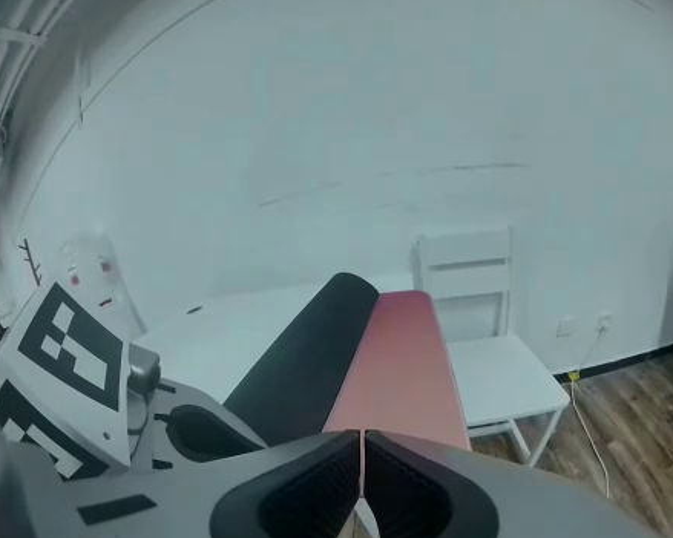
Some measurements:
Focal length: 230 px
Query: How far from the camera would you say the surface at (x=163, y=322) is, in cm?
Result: around 73.3 cm
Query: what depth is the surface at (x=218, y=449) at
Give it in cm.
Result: around 14.8 cm
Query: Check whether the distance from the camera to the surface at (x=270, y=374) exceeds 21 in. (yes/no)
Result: no
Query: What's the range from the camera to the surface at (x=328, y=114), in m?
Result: around 0.746 m
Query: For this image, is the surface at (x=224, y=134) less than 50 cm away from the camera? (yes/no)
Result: no
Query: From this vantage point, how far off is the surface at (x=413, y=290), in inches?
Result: around 19.8 in
